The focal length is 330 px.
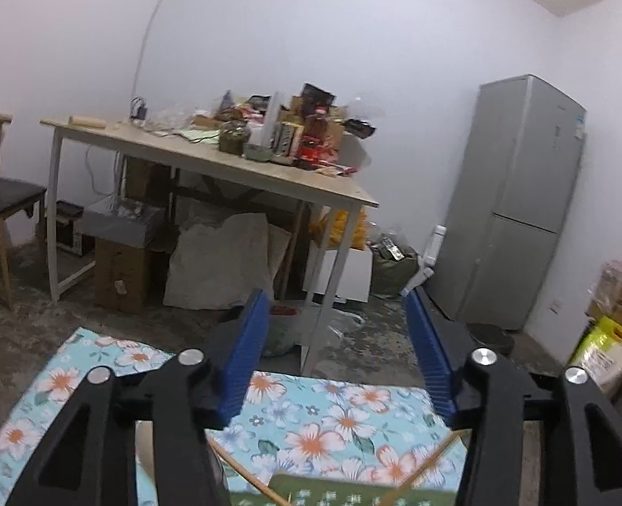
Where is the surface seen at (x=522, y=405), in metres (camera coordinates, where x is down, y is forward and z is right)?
(0.041, 0.064, 0.052)

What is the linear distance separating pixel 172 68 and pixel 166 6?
55.7cm

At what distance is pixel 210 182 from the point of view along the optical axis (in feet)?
6.003

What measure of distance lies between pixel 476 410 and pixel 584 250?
88.46 inches

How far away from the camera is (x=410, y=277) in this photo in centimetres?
212.9

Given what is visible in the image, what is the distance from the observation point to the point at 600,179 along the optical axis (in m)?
1.436

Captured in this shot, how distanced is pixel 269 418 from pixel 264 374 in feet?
0.283

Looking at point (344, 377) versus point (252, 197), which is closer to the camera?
point (344, 377)

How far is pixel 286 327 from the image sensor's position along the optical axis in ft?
4.225

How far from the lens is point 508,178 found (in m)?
1.568

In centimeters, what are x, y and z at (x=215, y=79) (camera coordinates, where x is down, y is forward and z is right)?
(-116.6, 194.6, -68.3)

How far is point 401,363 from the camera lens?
143.2 cm

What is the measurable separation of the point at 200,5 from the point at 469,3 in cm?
207.0

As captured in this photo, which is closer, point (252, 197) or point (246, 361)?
point (246, 361)

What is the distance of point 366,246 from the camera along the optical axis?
2019mm

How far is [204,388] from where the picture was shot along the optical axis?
0.081 m

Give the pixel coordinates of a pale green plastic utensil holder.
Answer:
[337,504]

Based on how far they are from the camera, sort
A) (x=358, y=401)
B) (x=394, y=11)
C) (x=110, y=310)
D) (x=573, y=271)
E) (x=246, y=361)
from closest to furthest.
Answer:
(x=246, y=361) → (x=358, y=401) → (x=110, y=310) → (x=573, y=271) → (x=394, y=11)
